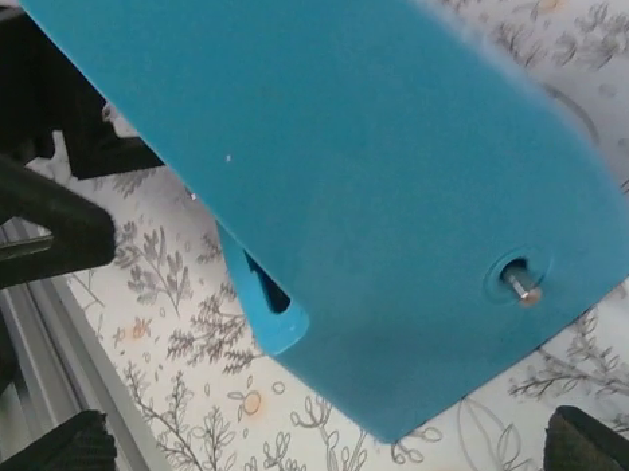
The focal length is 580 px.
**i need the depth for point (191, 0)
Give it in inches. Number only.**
4.0

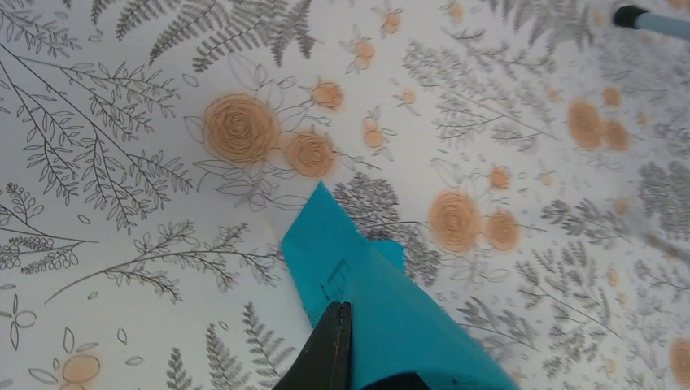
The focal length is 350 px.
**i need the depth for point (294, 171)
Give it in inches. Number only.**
7.8

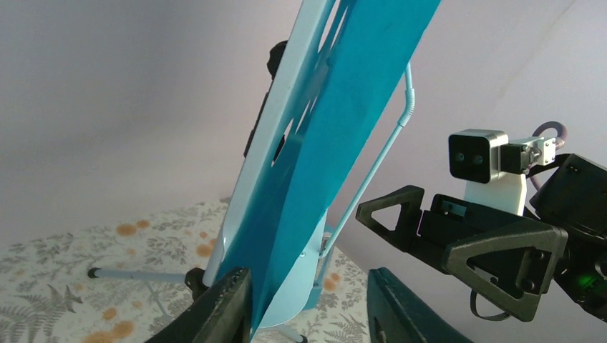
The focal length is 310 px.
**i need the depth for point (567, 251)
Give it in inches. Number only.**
11.2

